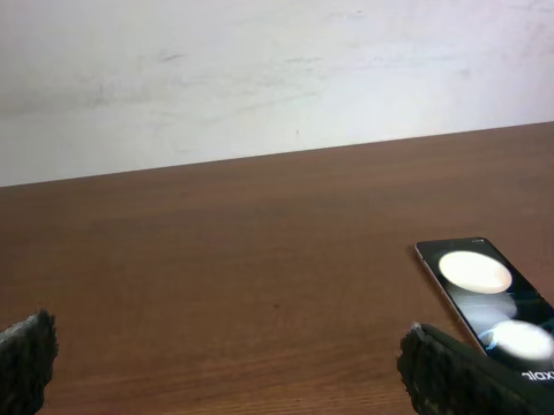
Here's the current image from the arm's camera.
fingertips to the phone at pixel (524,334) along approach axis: 13.5 centimetres.
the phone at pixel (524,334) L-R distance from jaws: Right: 21.3 centimetres.
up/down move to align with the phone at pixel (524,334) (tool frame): Down: 13.2 centimetres.
